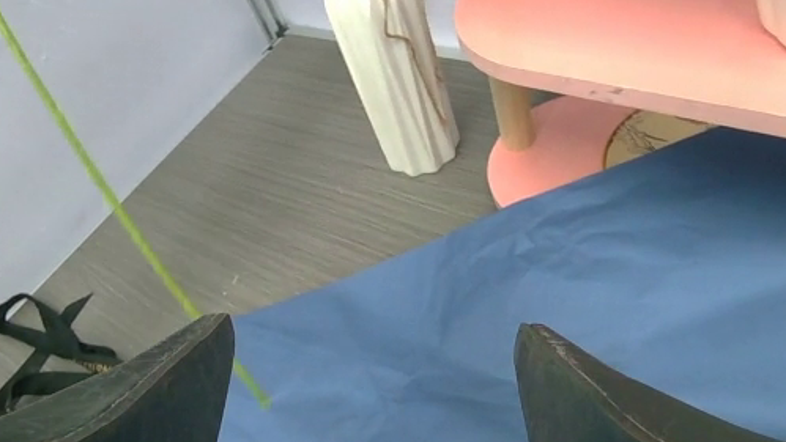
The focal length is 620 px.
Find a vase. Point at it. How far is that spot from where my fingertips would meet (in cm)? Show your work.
Where the fingertips would meet: at (370, 338), depth ≈ 14.9 cm
Vase: at (374, 0), depth ≈ 48.6 cm
Ahead = object depth - fingertip depth = 48.6 - 14.9 = 33.7 cm
Right of the fingertips ≈ -0.3 cm
Down from the fingertips ≈ -22.6 cm
Straight-line distance = √(ahead² + right² + down²) = √(33.7² + (-0.3)² + (-22.6)²) = 40.6 cm
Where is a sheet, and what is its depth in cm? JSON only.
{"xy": [714, 265], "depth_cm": 42.3}
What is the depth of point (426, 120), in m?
0.58
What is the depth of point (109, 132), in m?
0.79
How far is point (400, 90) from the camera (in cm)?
55.1
